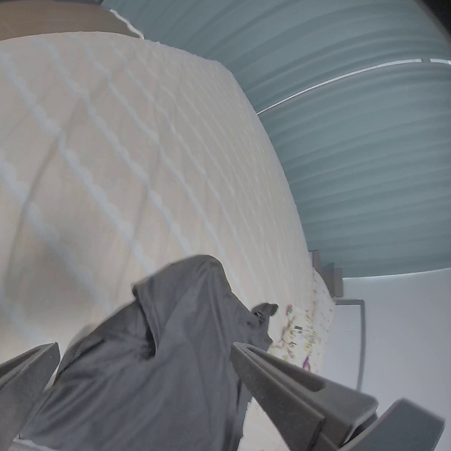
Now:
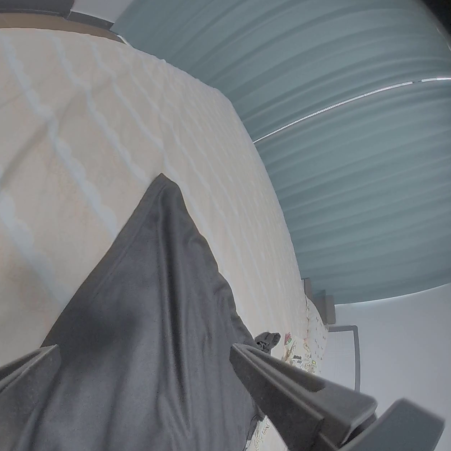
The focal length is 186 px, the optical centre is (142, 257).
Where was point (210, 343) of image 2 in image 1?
[205, 310]
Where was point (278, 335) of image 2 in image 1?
[276, 306]
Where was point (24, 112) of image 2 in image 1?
[35, 130]
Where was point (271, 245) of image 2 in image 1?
[273, 220]
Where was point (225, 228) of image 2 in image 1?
[221, 209]
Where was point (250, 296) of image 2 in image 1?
[247, 269]
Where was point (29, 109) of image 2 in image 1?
[38, 126]
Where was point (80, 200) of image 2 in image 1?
[91, 202]
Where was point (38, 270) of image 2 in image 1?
[65, 260]
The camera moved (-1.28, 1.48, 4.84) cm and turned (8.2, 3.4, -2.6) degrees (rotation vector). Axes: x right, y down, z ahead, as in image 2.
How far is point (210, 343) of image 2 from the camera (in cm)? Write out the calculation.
In image 1: (205, 310)
Lens distortion: too large to triangulate
Depth ~ 23.9 cm
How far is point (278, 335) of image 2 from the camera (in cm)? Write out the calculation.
In image 1: (276, 306)
Lens distortion: too large to triangulate
Depth ~ 41.0 cm
